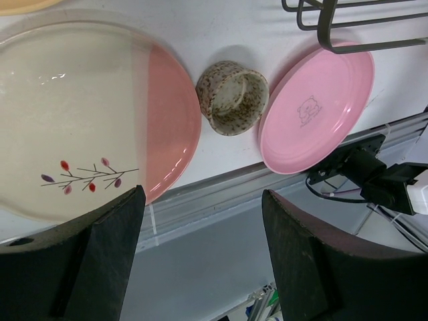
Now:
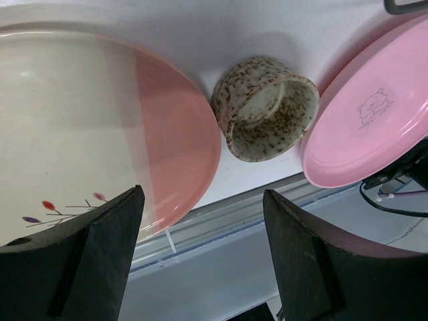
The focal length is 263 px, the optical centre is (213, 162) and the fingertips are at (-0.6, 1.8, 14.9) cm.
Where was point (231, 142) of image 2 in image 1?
[210, 115]
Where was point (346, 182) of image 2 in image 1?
[295, 170]
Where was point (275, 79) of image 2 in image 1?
[241, 71]
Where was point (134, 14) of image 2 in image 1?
[151, 23]
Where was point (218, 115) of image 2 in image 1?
[200, 99]
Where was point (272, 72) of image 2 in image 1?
[238, 68]
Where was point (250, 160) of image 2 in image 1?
[223, 133]
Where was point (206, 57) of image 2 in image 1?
[194, 57]
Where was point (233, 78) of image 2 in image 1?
[211, 73]
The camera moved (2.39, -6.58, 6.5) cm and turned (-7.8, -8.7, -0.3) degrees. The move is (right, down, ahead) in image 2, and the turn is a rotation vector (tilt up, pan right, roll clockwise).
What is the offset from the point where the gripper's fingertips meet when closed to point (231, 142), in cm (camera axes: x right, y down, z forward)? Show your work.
Match in image 1: (210, 115)
Lens distortion: small
Without the rotation = (210, 115) rotated by (7.8, 8.7, 0.3) degrees = (251, 76)
Disparity in y = 76 - 142 = -66 px
Pixels from centre = 76 - 162 = -86 px
Depth = (focal length × move down - pixels from centre × move ahead) / disparity = (263 × (-6.58) - (-86) × 6.5) / (-66) = (-1730.54 - (-559)) / (-66) = -1171.54 / (-66) = 17.8 cm
Right of the camera = (x - centre x) × depth / focal length = (231 - 213) × 17.8 / 263 = 1.2 cm
Down from the camera = (y - centre y) × depth / focal length = (142 - 162) × 17.8 / 263 = -1.4 cm
Offset = (right, down, depth) - fingertips = (1.2, -1.4, 17.8) - (-0.6, 1.8, 14.9) = (1.8, -3.2, 2.9) cm
Between the fingers? no
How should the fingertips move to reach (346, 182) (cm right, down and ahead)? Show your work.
Match in image 1: (295, 170)
Lens distortion: small
Without the rotation = (295, 170) rotated by (7.8, 8.7, 0.3) degrees = (342, 134)
Disparity in y = 134 - 182 = -48 px
Pixels from centre = 134 - 162 = -28 px
Depth = (focal length × move down - pixels from centre × move ahead) / disparity = (263 × (-6.58) - (-28) × 6.5) / (-48) = (-1730.54 - (-182)) / (-48) = -1548.54 / (-48) = 32.3 cm
Right of the camera ≈ 16.6 cm
Down from the camera ≈ 2.5 cm
Offset = (right, down, depth) - fingertips = (16.6, 2.5, 32.3) - (-0.6, 1.8, 14.9) = (17.2, 0.7, 17.4) cm
Between the fingers? no
